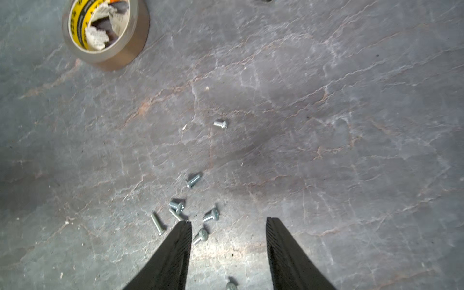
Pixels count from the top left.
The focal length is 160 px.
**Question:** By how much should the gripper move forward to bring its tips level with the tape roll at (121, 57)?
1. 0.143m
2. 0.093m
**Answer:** 1

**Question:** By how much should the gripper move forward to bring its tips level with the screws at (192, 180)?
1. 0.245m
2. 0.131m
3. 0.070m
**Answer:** 3

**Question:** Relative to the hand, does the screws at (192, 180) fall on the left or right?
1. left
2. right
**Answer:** 1

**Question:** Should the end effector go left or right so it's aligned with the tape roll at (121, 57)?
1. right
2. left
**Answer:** 2

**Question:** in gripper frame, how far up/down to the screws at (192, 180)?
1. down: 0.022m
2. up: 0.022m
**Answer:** 1

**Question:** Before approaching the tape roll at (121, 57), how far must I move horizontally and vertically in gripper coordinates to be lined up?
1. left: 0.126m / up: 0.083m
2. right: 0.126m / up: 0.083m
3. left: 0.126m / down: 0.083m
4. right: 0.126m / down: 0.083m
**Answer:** 1

